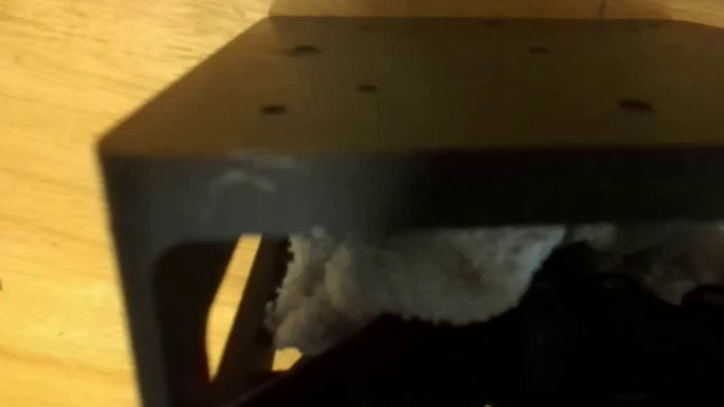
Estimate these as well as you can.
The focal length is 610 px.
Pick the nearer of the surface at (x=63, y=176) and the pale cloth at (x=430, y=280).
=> pale cloth at (x=430, y=280)
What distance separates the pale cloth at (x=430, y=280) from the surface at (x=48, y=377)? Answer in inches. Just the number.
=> 7.5
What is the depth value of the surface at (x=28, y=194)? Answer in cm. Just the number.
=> 21.5
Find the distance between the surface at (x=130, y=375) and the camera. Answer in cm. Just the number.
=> 24.4
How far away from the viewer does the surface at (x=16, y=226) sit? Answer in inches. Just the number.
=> 8.7
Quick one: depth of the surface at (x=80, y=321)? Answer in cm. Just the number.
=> 23.5
